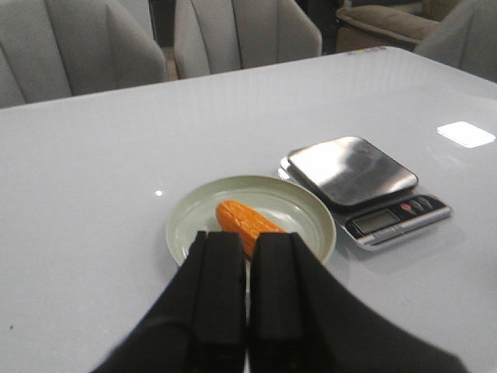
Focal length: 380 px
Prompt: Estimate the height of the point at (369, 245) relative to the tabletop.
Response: 2.4 centimetres

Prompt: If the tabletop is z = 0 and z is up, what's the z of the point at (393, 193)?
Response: 3.3 centimetres

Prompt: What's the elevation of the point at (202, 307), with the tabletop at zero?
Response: 26.2 centimetres

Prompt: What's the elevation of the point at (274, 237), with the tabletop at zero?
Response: 25.2 centimetres

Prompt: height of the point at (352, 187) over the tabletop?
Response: 3.8 centimetres

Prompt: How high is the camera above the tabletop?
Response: 33.0 centimetres

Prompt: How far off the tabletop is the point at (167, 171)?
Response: 0.0 centimetres

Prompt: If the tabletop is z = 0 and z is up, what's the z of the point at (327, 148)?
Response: 3.9 centimetres

